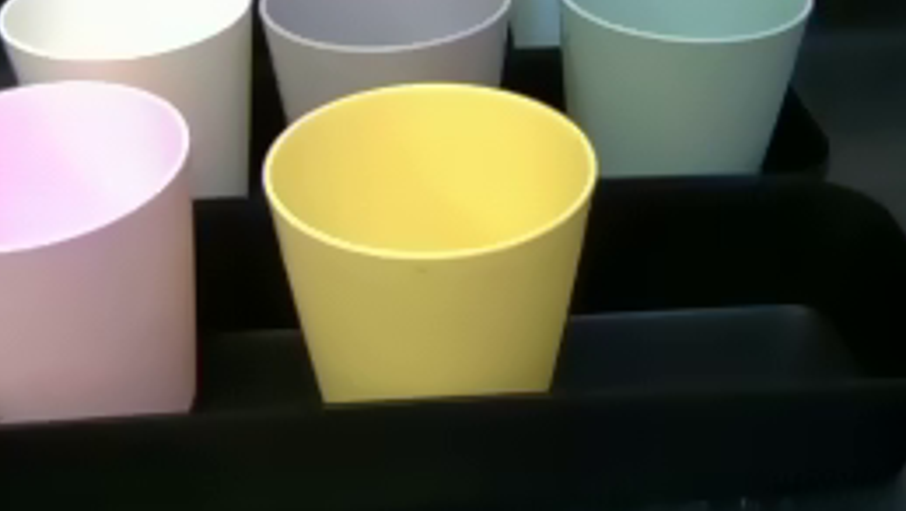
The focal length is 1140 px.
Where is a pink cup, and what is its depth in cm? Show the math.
Position in the image: (26, 194)
Endpoints: (20, 88), (42, 416)
Apparent size = sqrt((42 - 20)^2 + (416 - 88)^2) = 329 px
True size: about 8.6 cm
Depth = focal length * true size / apparent size = 1140 * 8.6 / 329 = 29.8 cm
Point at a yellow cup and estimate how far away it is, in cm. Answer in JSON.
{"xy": [428, 176], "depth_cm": 29.3}
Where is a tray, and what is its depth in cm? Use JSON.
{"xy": [715, 295], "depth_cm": 34.7}
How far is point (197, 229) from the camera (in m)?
0.331
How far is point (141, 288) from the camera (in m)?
0.270
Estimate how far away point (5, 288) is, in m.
0.247
